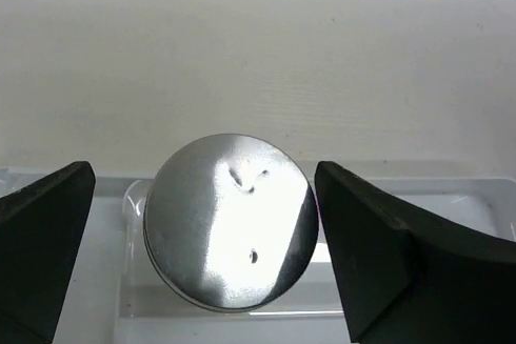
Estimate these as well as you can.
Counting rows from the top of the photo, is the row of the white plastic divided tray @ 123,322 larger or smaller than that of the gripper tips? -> larger
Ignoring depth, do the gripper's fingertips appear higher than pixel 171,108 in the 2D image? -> no
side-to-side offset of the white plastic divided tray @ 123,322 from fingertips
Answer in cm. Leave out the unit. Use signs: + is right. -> -5.2
